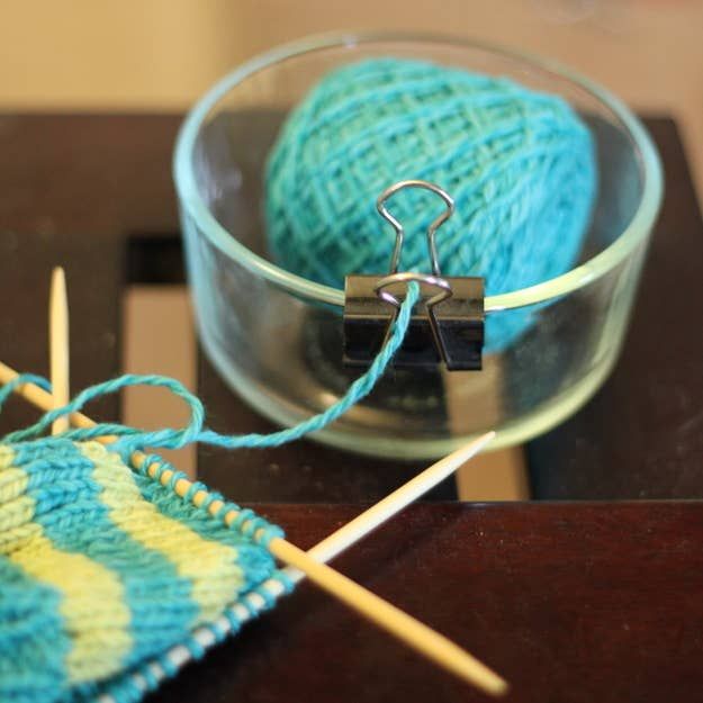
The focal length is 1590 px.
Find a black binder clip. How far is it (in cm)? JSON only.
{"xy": [432, 313], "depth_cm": 35.5}
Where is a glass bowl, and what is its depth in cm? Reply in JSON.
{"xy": [306, 314], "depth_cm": 37.8}
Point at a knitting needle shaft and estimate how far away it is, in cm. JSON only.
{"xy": [390, 504], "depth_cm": 34.4}
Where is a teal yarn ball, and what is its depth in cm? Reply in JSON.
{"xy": [447, 149], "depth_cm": 38.4}
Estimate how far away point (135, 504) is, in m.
0.345
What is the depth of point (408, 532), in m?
0.358
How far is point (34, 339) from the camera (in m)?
0.406
